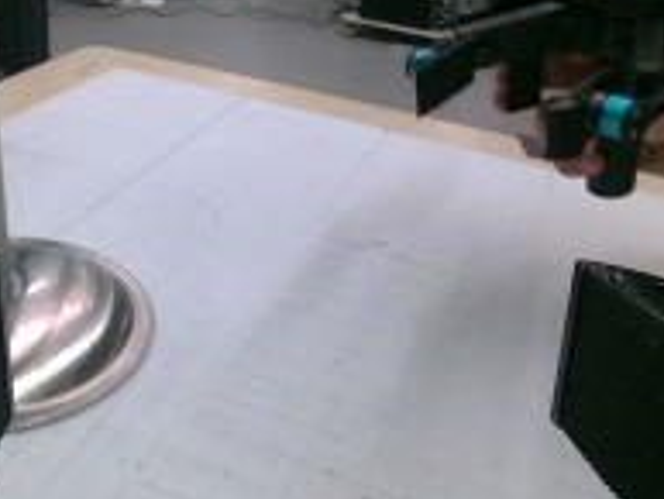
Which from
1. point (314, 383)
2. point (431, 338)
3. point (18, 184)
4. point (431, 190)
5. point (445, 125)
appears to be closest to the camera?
point (314, 383)

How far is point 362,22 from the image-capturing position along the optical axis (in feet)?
10.840

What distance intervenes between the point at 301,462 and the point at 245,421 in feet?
0.099

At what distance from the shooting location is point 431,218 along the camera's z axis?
501 millimetres

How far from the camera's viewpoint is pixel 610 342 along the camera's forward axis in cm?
9.6

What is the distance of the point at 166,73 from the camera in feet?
2.355

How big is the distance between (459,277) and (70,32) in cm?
276.3

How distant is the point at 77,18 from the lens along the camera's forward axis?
3.011m

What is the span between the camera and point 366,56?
10.039 feet

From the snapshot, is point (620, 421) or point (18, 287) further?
point (18, 287)

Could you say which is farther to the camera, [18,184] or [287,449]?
[18,184]

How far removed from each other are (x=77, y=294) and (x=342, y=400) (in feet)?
0.456

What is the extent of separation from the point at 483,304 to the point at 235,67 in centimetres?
246.0

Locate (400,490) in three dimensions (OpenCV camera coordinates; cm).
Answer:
(2.6, 9.4, 29.6)

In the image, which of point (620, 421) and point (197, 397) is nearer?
point (620, 421)

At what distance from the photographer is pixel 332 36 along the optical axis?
3.258 meters

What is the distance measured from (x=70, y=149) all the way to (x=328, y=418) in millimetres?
293

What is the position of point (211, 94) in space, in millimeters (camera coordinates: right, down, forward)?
(-104, -133, 635)

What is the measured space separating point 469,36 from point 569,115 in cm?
7.3

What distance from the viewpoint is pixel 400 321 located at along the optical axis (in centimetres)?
39.5

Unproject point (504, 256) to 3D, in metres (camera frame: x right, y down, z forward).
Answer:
(0.101, 0.004, 0.474)

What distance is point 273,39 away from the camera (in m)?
3.115

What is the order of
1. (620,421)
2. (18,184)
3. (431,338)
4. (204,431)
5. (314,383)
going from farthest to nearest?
(18,184) > (431,338) > (314,383) > (204,431) > (620,421)
